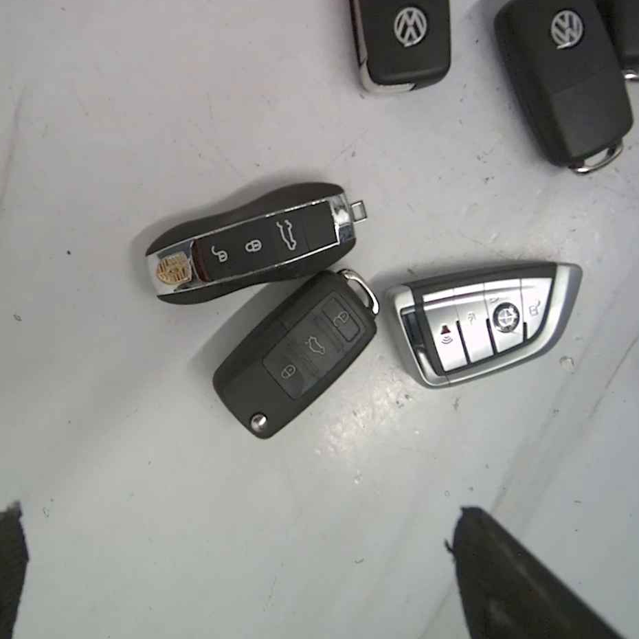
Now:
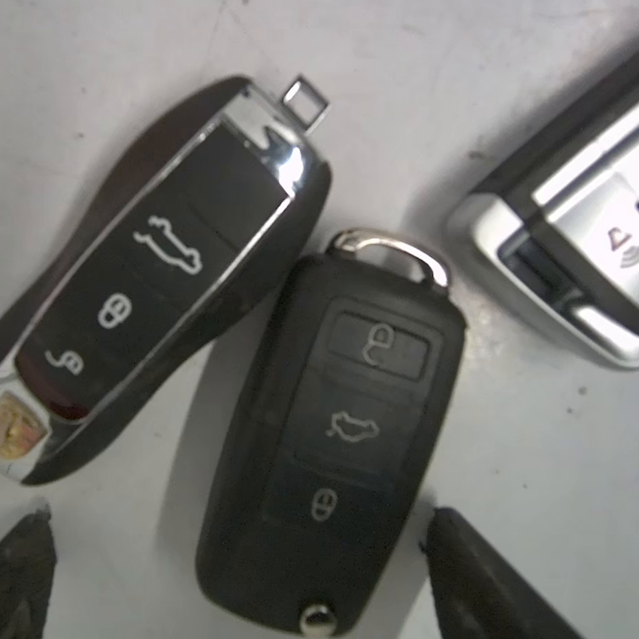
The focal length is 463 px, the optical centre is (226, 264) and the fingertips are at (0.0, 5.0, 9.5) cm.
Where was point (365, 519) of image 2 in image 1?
[301, 388]
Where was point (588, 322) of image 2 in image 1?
[420, 359]
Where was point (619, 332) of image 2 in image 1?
[429, 369]
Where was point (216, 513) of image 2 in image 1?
[236, 356]
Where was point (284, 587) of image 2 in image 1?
[251, 401]
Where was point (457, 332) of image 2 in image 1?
[371, 332]
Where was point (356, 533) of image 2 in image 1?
[294, 392]
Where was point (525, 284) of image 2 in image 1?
[405, 329]
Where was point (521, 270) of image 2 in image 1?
[405, 323]
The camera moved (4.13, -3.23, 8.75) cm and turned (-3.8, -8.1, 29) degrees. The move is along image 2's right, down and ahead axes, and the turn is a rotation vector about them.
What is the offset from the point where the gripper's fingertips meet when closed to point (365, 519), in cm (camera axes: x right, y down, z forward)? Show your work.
In image 1: (301, 388)
Lens distortion: small
Without the rotation = (301, 388) rotated by (3.8, 8.1, -29) degrees = (412, 292)
Disparity in y = 292 - 519 = -227 px
Pixels from centre = 292 - 264 = 28 px
Depth = (focal length × move down - pixels from centre × move ahead) / disparity = (463 × (-3.23) - 28 × 8.75) / (-227) = (-1495.49 - 245) / (-227) = -1740.49 / (-227) = 7.7 cm
Right of the camera ≈ 2.3 cm
Down from the camera ≈ 4.0 cm
From the fingertips = (right, down, depth) - fingertips = (2.3, 4.0, 7.7) - (0.0, 5.0, 9.5) = (2.3, -1.0, -1.8) cm
Is that point where the fingertips would close? maybe
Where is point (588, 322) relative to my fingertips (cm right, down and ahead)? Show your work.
In image 1: (420, 359)
Lens distortion: small, but non-square pixels can throw off triangulation
Estimated depth ≈ 7.6 cm
Right of the camera = (x - centre x) × depth / focal length = (588 - 226) × 7.6 / 463 = 5.9 cm
Down from the camera = (y - centre y) × depth / focal length = (322 - 264) × 7.6 / 463 = 1.0 cm
From the fingertips = (right, down, depth) - fingertips = (5.9, 1.0, 7.6) - (0.0, 5.0, 9.5) = (5.9, -4.0, -1.9) cm
Is that point where the fingertips would close? no
